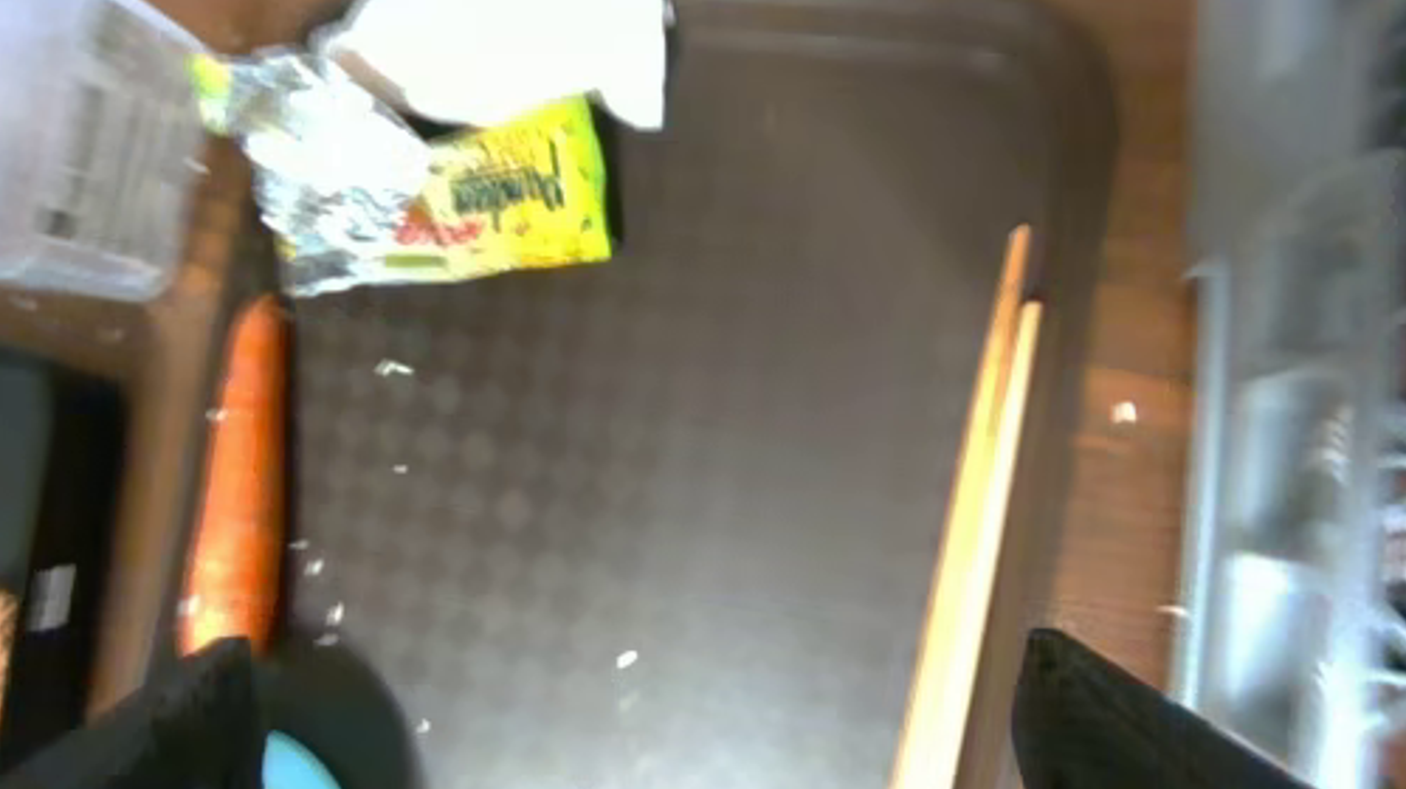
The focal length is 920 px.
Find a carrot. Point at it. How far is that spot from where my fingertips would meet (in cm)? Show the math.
Where the fingertips would meet: pixel (645, 711), depth ≈ 9.5 cm
Carrot: pixel (235, 564), depth ≈ 31.9 cm
Ahead = object depth − fingertip depth = 31.9 − 9.5 = 22.4 cm
Right of the fingertips ≈ -14.4 cm
Down from the fingertips ≈ 3.1 cm
Straight-line distance = √(ahead² + right² + down²) = √(22.4² + (-14.4)² + 3.1²) = 26.8 cm
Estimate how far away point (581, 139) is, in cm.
31.3
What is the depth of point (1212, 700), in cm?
21.2
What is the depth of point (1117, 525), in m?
0.265
